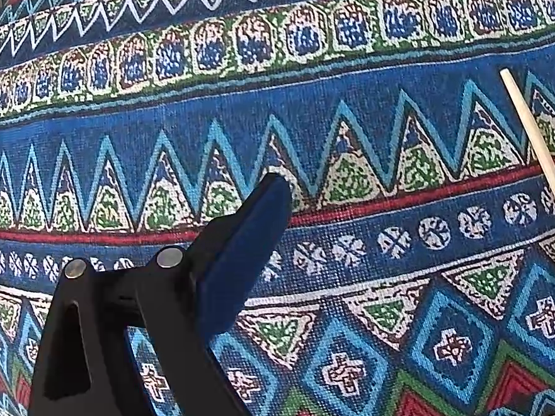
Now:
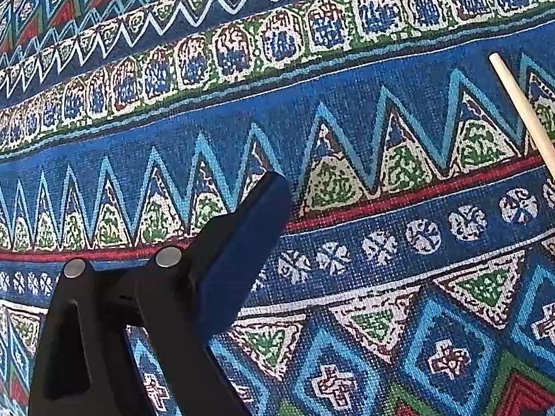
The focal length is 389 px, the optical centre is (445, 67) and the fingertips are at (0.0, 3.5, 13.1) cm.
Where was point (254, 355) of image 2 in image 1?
[265, 345]
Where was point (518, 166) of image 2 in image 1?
[521, 173]
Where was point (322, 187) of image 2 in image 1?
[341, 182]
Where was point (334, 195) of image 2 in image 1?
[352, 191]
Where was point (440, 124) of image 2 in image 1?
[454, 131]
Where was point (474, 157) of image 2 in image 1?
[483, 163]
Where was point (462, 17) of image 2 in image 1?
[478, 32]
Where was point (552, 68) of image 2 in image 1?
[554, 86]
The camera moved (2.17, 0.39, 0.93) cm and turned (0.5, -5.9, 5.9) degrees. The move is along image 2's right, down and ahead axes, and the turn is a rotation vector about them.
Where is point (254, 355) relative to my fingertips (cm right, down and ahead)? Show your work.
In image 1: (265, 345)
Lens distortion: too large to triangulate
Depth ≈ 8.7 cm
Right of the camera ≈ -6.1 cm
Down from the camera ≈ 9.3 cm
From the fingertips = (right, down, depth) - fingertips = (-6.1, 9.3, 8.7) - (0.0, 3.5, 13.1) = (-6.1, 5.8, -4.4) cm
Between the fingers? no
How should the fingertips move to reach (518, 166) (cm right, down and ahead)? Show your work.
In image 1: (521, 173)
Lens distortion: small
Without the rotation = (521, 173) rotated by (-0.5, 5.9, -5.9) degrees = (575, 169)
Disparity in x = 575 - 518 = 57 px
Pixels from centre = 575 - 445 = 130 px
Depth = (focal length × move right - pixels from centre × move ahead) / disparity = (389 × 2.17 - 130 × 0.93) / 57 = (844.13 - 120.9) / 57 = 723.23 / 57 = 12.7 cm
Right of the camera ≈ 2.5 cm
Down from the camera ≈ 3.4 cm
From the fingertips = (right, down, depth) - fingertips = (2.5, 3.4, 12.7) - (0.0, 3.5, 13.1) = (2.5, -0.1, -0.4) cm
Between the fingers? maybe
